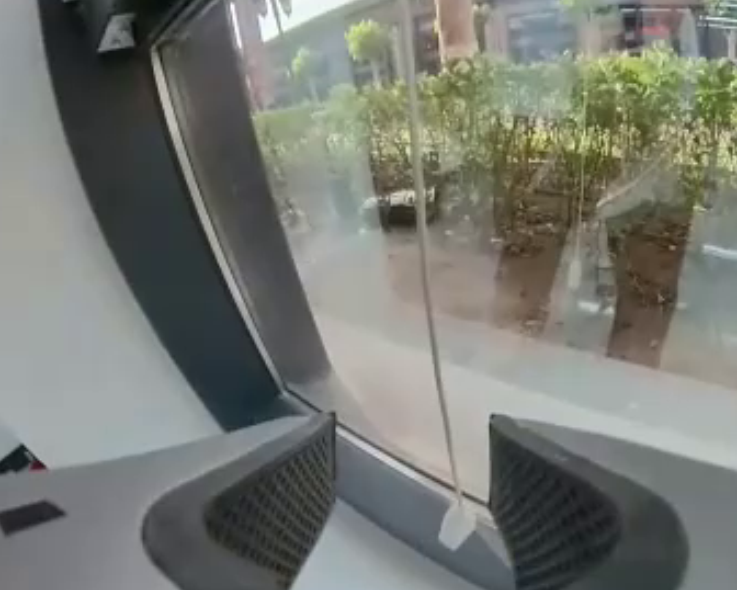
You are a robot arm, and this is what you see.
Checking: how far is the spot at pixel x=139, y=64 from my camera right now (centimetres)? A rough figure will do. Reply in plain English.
The spot at pixel x=139, y=64 has a depth from the camera of 30 cm.
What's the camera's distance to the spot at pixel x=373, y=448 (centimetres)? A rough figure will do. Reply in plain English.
In camera coordinates, the spot at pixel x=373, y=448 has a depth of 47 cm.
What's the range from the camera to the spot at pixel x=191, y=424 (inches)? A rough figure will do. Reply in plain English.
In this image, the depth of the spot at pixel x=191, y=424 is roughly 21 in.
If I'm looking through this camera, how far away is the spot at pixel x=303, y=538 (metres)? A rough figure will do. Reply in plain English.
Along the camera's viewing axis, the spot at pixel x=303, y=538 is 0.09 m out.
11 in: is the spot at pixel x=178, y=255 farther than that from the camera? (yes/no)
Yes.
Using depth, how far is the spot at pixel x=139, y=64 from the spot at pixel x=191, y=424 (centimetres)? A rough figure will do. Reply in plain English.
The straight-line distance between the spot at pixel x=139, y=64 and the spot at pixel x=191, y=424 is 53 cm.
